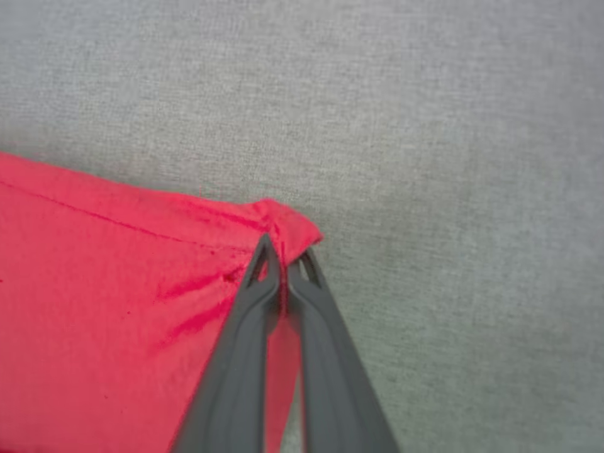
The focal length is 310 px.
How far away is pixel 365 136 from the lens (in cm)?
15.3

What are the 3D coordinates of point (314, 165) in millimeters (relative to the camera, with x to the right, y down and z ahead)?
(6, -30, 152)

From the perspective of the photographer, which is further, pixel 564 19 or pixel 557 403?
pixel 564 19

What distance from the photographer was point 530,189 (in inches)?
5.74

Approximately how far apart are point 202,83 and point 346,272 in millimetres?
126

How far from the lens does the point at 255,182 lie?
0.152 meters

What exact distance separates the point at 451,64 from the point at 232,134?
4.60 inches

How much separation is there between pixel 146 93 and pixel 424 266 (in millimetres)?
171

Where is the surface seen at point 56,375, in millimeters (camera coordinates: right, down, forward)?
(-124, 76, 144)

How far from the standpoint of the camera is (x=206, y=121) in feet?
0.523

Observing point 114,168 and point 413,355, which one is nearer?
point 413,355

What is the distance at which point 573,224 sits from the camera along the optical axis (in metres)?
0.143

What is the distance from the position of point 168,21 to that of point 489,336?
238 millimetres

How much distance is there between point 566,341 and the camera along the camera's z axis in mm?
136

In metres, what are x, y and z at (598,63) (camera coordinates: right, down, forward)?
(0.149, -0.082, 0.156)

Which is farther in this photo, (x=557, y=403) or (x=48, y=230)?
(x=48, y=230)

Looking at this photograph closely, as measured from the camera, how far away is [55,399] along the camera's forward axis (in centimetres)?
14.2

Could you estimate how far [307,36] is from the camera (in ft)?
0.549

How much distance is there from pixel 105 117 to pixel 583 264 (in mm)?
249

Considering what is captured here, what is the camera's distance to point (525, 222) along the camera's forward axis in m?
0.143

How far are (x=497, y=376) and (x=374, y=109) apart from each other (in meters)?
0.133
